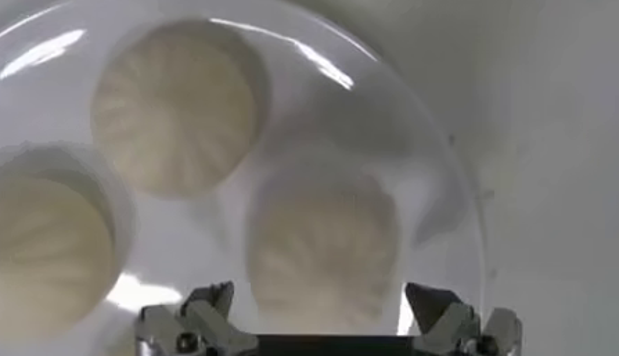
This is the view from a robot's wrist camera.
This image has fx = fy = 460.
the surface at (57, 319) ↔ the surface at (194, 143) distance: 4.0 inches.
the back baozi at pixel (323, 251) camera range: 10.0 inches.
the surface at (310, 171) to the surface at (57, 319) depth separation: 2.0 inches.
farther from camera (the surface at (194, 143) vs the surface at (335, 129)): The surface at (335, 129).
